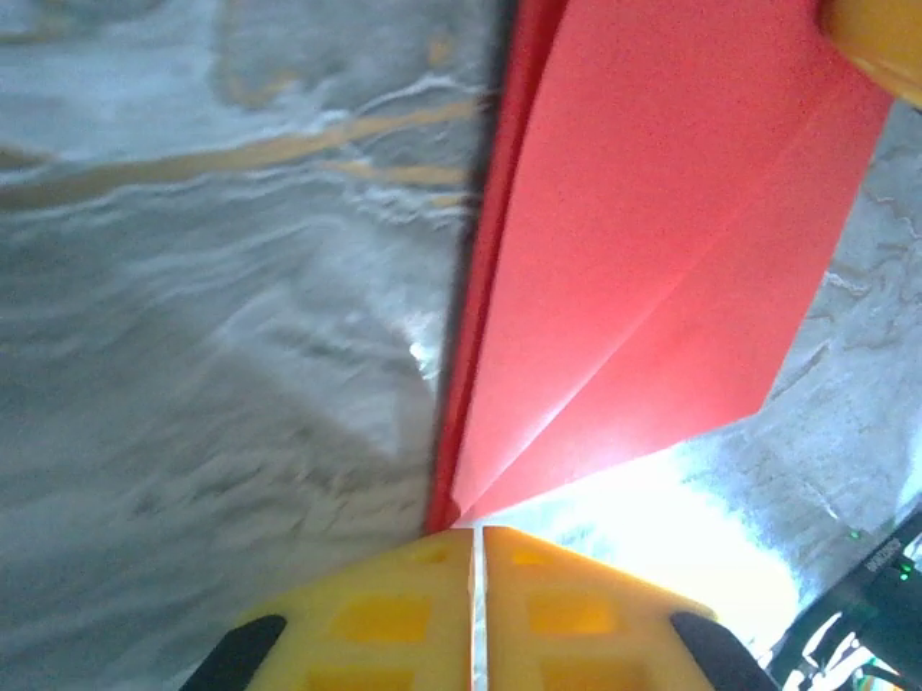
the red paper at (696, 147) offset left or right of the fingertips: Right 3.2 centimetres.
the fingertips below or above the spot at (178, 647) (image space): Above.
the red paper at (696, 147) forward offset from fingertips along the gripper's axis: 1.8 centimetres.
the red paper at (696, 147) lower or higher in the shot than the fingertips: Higher.
